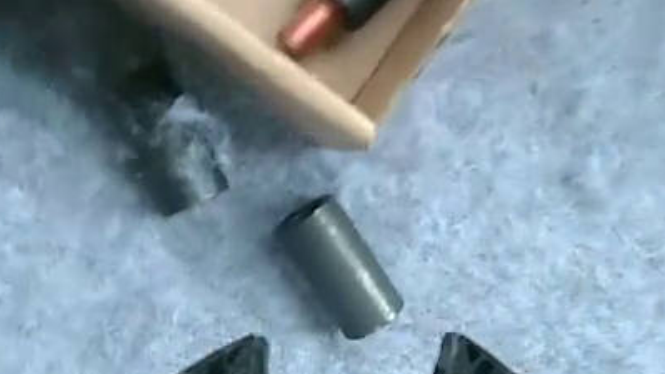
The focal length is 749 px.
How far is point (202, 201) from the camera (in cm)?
17.6
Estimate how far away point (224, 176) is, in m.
0.183
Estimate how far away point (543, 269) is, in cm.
21.0
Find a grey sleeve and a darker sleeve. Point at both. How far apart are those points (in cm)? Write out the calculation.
Grey sleeve: pixel (338, 266), depth ≈ 18.5 cm
Darker sleeve: pixel (176, 164), depth ≈ 17.5 cm
Difference across the image ≈ 4.5 cm
Depth difference = 18.5 − 17.5 = 1.0 cm
Distance = √(difference across the image² + depth difference²) = √(4.5² + 1.0²) = 4.6 cm
